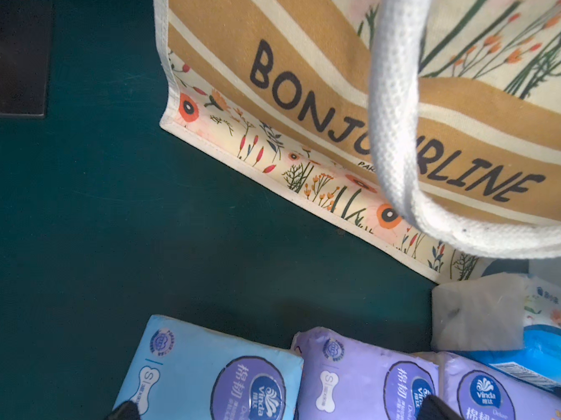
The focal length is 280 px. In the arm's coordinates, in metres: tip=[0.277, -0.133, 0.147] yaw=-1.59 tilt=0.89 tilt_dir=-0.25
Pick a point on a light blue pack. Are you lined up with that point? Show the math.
Light blue pack: at (212, 387)
Going straight down, the gripper lands at: (245, 377)
Offset right in the image ≈ -0.019 m
Offset up in the image ≈ -0.004 m
Image right, in the arm's axes = (cos(yaw), sin(yaw)) = (cos(-1.59), sin(-1.59)) = (-0.019, -1.000)
Image up, in the arm's axes = (-sin(yaw), cos(yaw)) = (1.000, -0.019)
Move = offset right × image right + offset up × image up = -0.019 × (-0.019, -1.000) + (-0.004) × (1.000, -0.019) = (-0.004, 0.019) m
New position = tip + move = (0.277, -0.133) + (-0.004, 0.019) = (0.273, -0.114) m
Length of the move = √((-0.004)² + 0.019²) = 0.019 m
Lined up (within 0.02 m)? 0.019 < 0.02, so yes
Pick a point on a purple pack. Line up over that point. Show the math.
Purple pack: at (365, 385)
Going straight down, the gripper lands at: (245, 377)
Offset right in the image ≈ 0.076 m
Offset up in the image ≈ -0.006 m
Image right, in the arm's axes = (cos(yaw), sin(yaw)) = (cos(-1.59), sin(-1.59)) = (-0.019, -1.000)
Image up, in the arm's axes = (-sin(yaw), cos(yaw)) = (1.000, -0.019)
Move = offset right × image right + offset up × image up = 0.076 × (-0.019, -1.000) + (-0.006) × (1.000, -0.019) = (-0.007, -0.076) m
New position = tip + move = (0.277, -0.133) + (-0.007, -0.076) = (0.270, -0.209) m
Length of the move = √((-0.007)² + (-0.076)²) = 0.076 m
Lined up before moving (within 0.02 m)? 0.076 ≥ 0.02, so no
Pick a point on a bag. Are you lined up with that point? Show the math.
Bag: at (531, 160)
Going straight down, the gripper lands at: (245, 377)
Offset right in the image ≈ 0.147 m
Offset up in the image ≈ 0.109 m
Image right, in the arm's axes = (cos(yaw), sin(yaw)) = (cos(-1.59), sin(-1.59)) = (-0.019, -1.000)
Image up, in the arm's axes = (-sin(yaw), cos(yaw)) = (1.000, -0.019)
Move = offset right × image right + offset up × image up = 0.147 × (-0.019, -1.000) + 0.109 × (1.000, -0.019) = (0.106, -0.149) m
New position = tip + move = (0.277, -0.133) + (0.106, -0.149) = (0.383, -0.282) m
Length of the move = √(0.106² + (-0.149)²) = 0.183 m
Lined up (within 0.02 m)? 0.183 ≥ 0.02, so no
